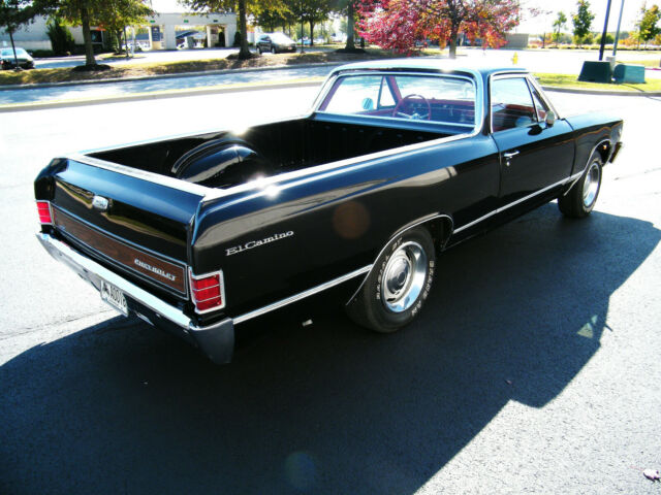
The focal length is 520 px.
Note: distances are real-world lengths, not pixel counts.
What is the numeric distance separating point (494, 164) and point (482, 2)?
17920mm

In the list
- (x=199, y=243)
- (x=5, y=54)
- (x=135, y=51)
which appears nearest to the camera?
(x=199, y=243)

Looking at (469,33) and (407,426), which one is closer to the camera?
(407,426)

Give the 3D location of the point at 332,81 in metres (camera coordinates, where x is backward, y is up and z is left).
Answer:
(-4.95, 1.58, -0.01)

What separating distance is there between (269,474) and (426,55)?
3605 cm

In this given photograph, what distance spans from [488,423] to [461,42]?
208ft

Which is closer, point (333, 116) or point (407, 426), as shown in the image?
point (407, 426)

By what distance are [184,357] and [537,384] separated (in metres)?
2.12

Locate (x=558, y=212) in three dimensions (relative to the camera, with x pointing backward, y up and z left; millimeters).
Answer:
(-5945, 397, -2612)

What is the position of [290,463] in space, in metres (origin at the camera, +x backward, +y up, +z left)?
(-2.39, -1.00, 0.18)

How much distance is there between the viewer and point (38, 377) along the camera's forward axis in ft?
9.85

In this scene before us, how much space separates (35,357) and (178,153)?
5.51 ft

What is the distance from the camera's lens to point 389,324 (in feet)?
11.1

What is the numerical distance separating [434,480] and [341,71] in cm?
379

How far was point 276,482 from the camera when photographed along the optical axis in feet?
7.52

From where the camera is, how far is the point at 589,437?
8.43 feet

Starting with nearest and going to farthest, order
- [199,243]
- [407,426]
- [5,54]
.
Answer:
[199,243] < [407,426] < [5,54]

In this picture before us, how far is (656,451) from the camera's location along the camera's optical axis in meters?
2.49

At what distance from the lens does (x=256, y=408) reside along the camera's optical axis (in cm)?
277

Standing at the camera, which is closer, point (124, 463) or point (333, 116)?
point (124, 463)

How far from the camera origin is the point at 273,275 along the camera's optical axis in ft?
8.02

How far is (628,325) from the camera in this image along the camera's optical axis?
11.8 feet

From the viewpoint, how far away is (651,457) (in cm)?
245
